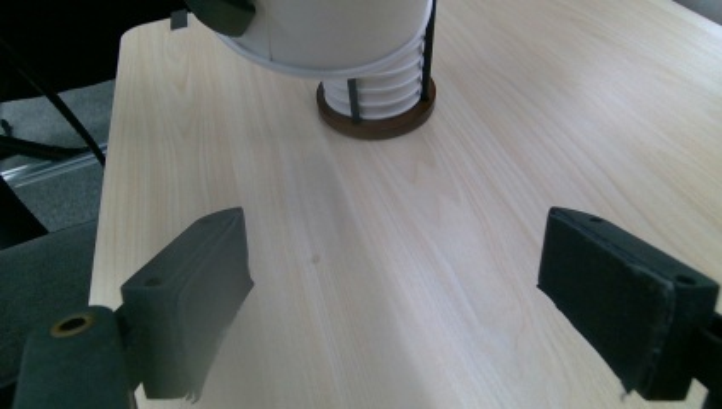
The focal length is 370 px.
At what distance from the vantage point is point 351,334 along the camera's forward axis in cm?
22.0

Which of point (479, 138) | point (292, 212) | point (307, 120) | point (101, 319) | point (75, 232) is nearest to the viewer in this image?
point (101, 319)

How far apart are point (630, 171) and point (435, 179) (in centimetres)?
14.4

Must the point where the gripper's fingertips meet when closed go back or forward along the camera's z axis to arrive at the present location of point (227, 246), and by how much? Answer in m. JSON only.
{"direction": "back", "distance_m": 0.027}

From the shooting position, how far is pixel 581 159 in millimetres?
283

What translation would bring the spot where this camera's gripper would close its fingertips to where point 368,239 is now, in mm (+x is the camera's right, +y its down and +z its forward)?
(-3, 18, 145)

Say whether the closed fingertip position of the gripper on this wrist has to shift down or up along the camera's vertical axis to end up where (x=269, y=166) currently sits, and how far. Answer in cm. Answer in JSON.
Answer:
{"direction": "up", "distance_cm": 3.8}

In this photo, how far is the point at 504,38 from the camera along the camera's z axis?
38.8 centimetres

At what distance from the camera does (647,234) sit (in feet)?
0.793

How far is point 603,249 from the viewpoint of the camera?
0.076 m

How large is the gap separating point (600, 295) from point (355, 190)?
0.216 meters

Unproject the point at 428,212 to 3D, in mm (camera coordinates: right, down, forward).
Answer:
(49, 6, 266)

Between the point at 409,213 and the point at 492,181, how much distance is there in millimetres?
70

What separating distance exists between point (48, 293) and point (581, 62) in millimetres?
541

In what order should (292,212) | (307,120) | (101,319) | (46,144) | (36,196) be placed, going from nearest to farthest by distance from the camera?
(101,319) < (292,212) < (307,120) < (36,196) < (46,144)

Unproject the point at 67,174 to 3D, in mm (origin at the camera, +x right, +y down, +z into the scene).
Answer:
(-1037, -104, 1299)

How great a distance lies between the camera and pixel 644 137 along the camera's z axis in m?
0.291

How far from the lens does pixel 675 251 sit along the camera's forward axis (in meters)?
0.233

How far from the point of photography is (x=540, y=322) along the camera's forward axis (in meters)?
0.214

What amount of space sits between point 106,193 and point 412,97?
26.7 cm

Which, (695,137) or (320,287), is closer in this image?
(320,287)

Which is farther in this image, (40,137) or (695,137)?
(40,137)

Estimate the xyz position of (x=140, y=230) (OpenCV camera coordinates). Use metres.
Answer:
(-0.166, 0.020, 0.278)

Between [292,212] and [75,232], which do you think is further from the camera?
[75,232]

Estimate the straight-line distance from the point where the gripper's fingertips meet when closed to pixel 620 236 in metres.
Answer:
0.058

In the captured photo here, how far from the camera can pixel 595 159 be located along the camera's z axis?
0.282 meters

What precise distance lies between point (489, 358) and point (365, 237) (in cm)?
10.7
